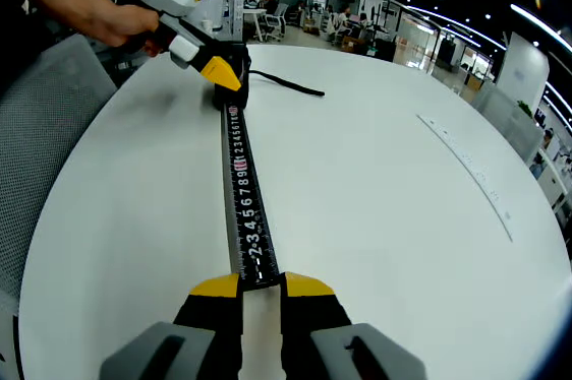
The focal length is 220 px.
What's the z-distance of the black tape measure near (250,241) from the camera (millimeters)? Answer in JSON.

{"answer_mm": 133}

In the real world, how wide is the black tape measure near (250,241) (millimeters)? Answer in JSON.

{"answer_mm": 26}

